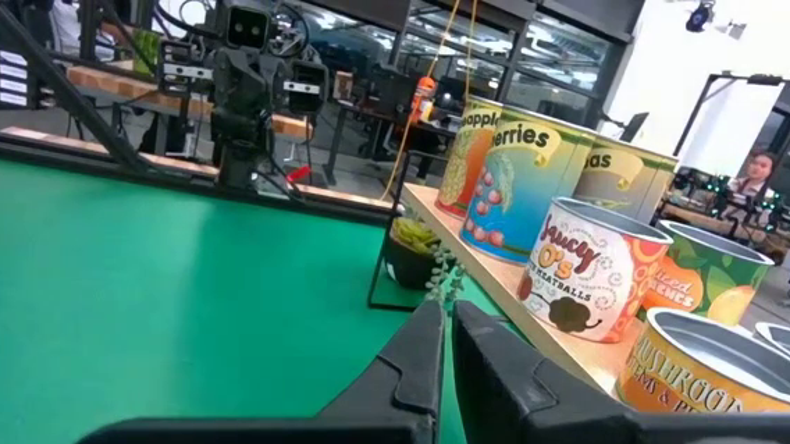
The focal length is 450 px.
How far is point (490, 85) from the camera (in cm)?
494.6
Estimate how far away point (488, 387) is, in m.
0.07
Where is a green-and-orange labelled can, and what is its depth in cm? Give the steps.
Location: (473, 139)
Endpoints: (449, 214), (486, 100)
Apparent size = sqrt((486 - 449)**2 + (214 - 100)**2) = 120 px
Physical size ~ 9.9 cm
Distance from the camera = focal length * physical size / apparent size = 450 * 9.9 / 120 = 37.1 cm
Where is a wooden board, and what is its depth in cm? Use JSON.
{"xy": [593, 361], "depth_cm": 21.0}
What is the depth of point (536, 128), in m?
0.29
